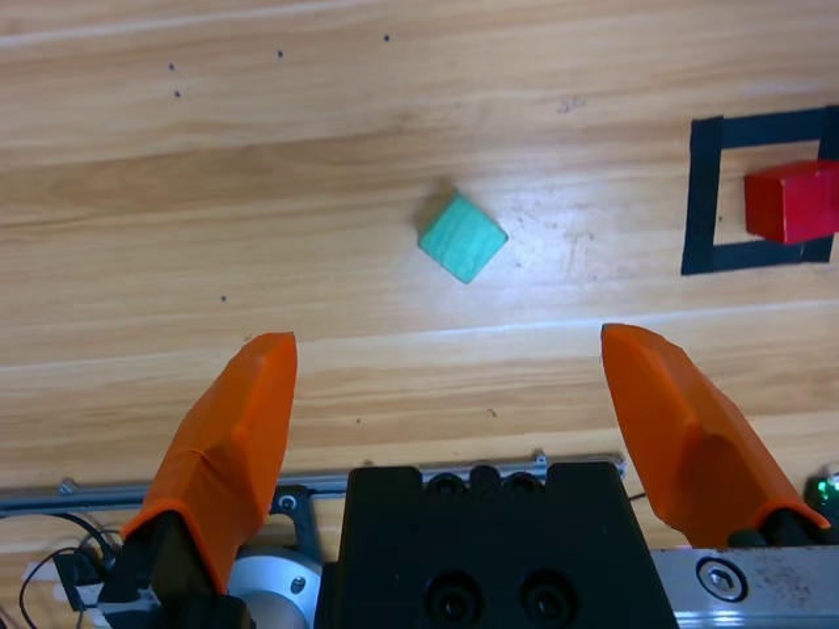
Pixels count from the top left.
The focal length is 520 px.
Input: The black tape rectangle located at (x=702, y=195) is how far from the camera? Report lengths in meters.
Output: 0.341 meters.
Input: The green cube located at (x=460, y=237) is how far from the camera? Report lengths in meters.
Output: 0.314 meters.
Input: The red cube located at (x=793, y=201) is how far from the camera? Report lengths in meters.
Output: 0.302 meters.
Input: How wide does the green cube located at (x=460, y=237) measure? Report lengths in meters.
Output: Close to 0.040 meters.
